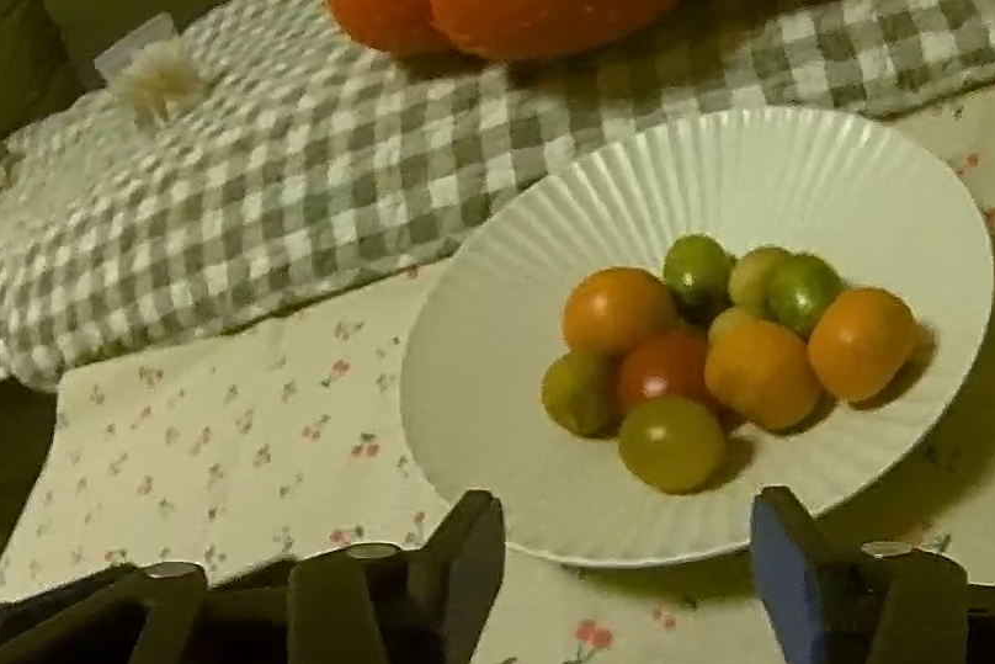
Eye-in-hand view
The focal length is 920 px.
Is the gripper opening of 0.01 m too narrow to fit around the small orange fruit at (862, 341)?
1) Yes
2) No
1)
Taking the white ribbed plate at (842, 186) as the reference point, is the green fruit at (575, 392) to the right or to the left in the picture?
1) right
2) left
2)
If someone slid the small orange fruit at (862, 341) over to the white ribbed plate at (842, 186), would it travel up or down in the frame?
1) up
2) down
1)
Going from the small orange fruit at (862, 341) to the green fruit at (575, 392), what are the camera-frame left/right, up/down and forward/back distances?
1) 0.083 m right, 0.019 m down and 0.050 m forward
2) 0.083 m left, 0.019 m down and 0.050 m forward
2)
